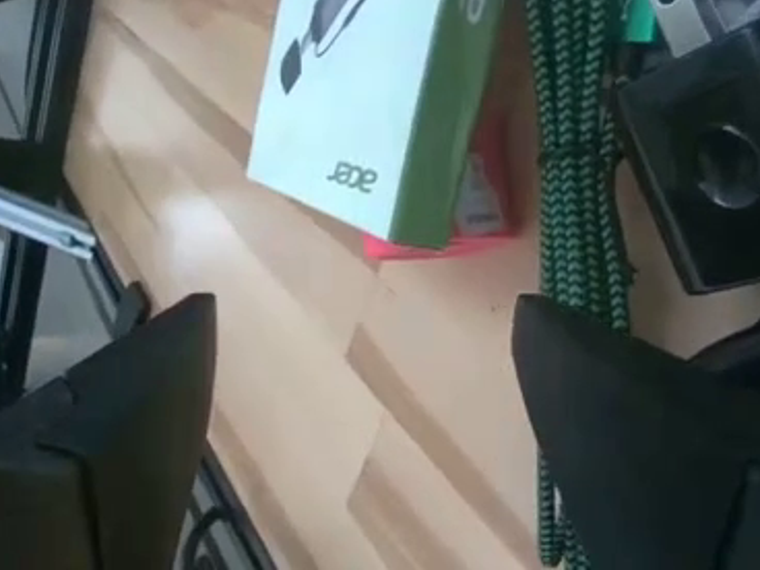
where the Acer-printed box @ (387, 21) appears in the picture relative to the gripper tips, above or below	above
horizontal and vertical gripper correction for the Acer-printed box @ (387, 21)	right by 0.008 m, up by 0.041 m
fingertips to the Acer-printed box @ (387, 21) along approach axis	0.059 m
